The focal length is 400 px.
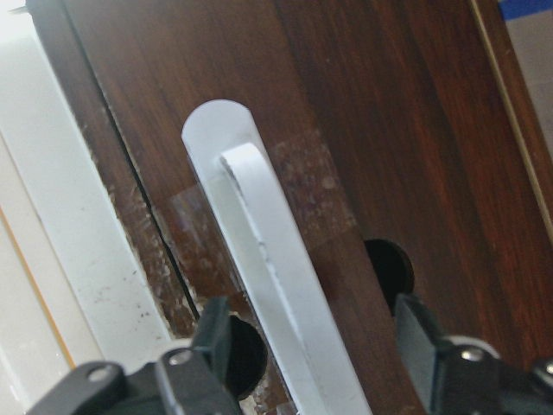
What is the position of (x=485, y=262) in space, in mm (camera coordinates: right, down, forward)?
(100, 28, 200)

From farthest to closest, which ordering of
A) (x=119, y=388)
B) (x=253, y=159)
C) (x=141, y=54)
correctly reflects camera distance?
1. (x=141, y=54)
2. (x=253, y=159)
3. (x=119, y=388)

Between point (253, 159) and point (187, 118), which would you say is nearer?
point (253, 159)

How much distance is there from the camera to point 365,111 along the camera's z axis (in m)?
0.186

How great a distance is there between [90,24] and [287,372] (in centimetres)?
15.9

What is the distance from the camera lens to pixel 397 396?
7.32 inches

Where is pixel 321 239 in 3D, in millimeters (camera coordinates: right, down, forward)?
(17, 14, 177)

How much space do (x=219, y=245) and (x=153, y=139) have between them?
0.164 feet

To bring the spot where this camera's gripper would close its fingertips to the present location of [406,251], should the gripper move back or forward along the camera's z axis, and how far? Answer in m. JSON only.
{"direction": "forward", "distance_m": 0.031}

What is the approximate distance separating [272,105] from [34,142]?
0.096 meters

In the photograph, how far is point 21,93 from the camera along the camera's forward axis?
0.159m

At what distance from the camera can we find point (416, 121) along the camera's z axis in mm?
191

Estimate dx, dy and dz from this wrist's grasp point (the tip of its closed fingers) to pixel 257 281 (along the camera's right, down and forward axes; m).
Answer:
(-0.022, -0.008, 0.003)

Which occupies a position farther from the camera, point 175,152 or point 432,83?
point 432,83

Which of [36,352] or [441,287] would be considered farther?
[441,287]

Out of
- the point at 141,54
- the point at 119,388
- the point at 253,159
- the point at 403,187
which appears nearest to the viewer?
the point at 119,388

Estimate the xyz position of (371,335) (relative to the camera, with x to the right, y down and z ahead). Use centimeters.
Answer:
(4.0, 5.8, 18.3)

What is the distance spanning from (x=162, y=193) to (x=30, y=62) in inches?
2.88

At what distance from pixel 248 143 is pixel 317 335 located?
0.240 ft

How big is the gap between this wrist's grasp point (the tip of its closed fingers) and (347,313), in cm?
2.9

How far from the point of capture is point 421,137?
0.629 feet

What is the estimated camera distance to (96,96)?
15.8cm

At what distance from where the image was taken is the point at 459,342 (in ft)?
0.360

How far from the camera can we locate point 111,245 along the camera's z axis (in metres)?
0.166

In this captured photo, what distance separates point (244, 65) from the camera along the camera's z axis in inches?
6.67

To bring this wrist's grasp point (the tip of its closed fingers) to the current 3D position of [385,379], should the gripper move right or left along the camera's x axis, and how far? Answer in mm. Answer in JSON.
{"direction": "right", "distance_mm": 35}

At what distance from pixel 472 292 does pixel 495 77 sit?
0.107 meters
